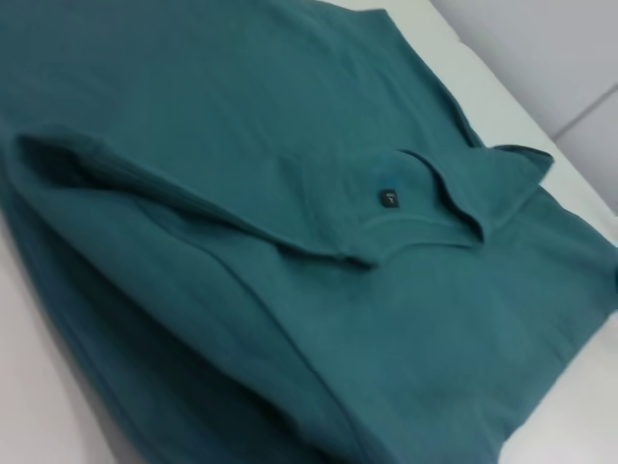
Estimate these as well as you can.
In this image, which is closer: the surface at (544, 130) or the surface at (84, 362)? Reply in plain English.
Comparing the surface at (544, 130) and the surface at (84, 362), the smaller distance from the camera belongs to the surface at (84, 362).
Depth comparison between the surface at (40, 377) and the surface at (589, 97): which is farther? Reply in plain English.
Depth comparison of the surface at (40, 377) and the surface at (589, 97): the farther is the surface at (589, 97).
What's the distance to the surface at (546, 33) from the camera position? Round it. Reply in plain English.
Measured from the camera, the surface at (546, 33) is 0.87 metres away.
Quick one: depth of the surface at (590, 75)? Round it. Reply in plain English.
In this image, the depth of the surface at (590, 75) is roughly 0.84 metres.
